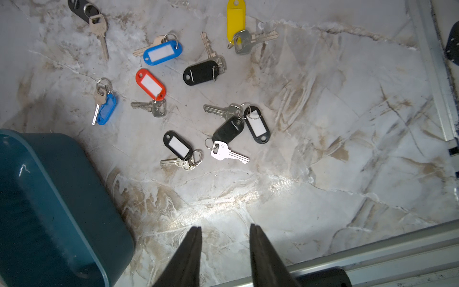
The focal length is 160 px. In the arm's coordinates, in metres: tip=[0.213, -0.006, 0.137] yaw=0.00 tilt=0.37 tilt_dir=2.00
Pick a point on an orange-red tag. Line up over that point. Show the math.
Orange-red tag: at (149, 83)
Where the gripper would land: (242, 170)
Offset right in the image ~ -0.127 m
Offset up in the image ~ 0.109 m
Image right, in the arm's axes = (cos(yaw), sin(yaw)) = (cos(0.00), sin(0.00)) = (1.000, 0.000)
Image up, in the arm's axes = (-sin(yaw), cos(yaw)) = (0.000, 1.000)
Move = offset right * image right + offset up * image up = -0.127 * (1.000, 0.000) + 0.109 * (0.000, 1.000) = (-0.127, 0.109) m
Target = tip + move = (0.213, -0.006) + (-0.127, 0.109) = (0.086, 0.103) m
Length of the move = sqrt((-0.127)**2 + 0.109**2) = 0.167 m
Already lined up (within 0.02 m)? 0.167 >= 0.02, so no
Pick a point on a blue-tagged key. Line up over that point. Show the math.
Blue-tagged key: at (166, 51)
Where the gripper would land: (242, 170)
Offset right in the image ~ -0.097 m
Offset up in the image ~ 0.142 m
Image right, in the arm's axes = (cos(yaw), sin(yaw)) = (cos(0.00), sin(0.00)) = (1.000, 0.000)
Image up, in the arm's axes = (-sin(yaw), cos(yaw)) = (0.000, 1.000)
Move = offset right * image right + offset up * image up = -0.097 * (1.000, 0.000) + 0.142 * (0.000, 1.000) = (-0.097, 0.142) m
Target = tip + move = (0.213, -0.006) + (-0.097, 0.142) = (0.116, 0.136) m
Length of the move = sqrt((-0.097)**2 + 0.142**2) = 0.172 m
Already lined up (within 0.02 m)? 0.172 >= 0.02, so no
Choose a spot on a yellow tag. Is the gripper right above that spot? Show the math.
Yellow tag: at (236, 14)
Where the gripper would land: (242, 170)
Offset right in the image ~ -0.010 m
Offset up in the image ~ 0.180 m
Image right, in the arm's axes = (cos(yaw), sin(yaw)) = (cos(0.00), sin(0.00)) = (1.000, 0.000)
Image up, in the arm's axes = (-sin(yaw), cos(yaw)) = (0.000, 1.000)
Move = offset right * image right + offset up * image up = -0.010 * (1.000, 0.000) + 0.180 * (0.000, 1.000) = (-0.010, 0.180) m
Target = tip + move = (0.213, -0.006) + (-0.010, 0.180) = (0.203, 0.174) m
Length of the move = sqrt((-0.010)**2 + 0.180**2) = 0.180 m
Lined up (within 0.02 m)? 0.180 >= 0.02, so no
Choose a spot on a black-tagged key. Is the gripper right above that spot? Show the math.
Black-tagged key: at (199, 73)
Where the gripper would land: (242, 170)
Offset right in the image ~ -0.056 m
Offset up in the image ~ 0.118 m
Image right, in the arm's axes = (cos(yaw), sin(yaw)) = (cos(0.00), sin(0.00)) = (1.000, 0.000)
Image up, in the arm's axes = (-sin(yaw), cos(yaw)) = (0.000, 1.000)
Move = offset right * image right + offset up * image up = -0.056 * (1.000, 0.000) + 0.118 * (0.000, 1.000) = (-0.056, 0.118) m
Target = tip + move = (0.213, -0.006) + (-0.056, 0.118) = (0.157, 0.112) m
Length of the move = sqrt((-0.056)**2 + 0.118**2) = 0.131 m
Lined up (within 0.02 m)? 0.131 >= 0.02, so no
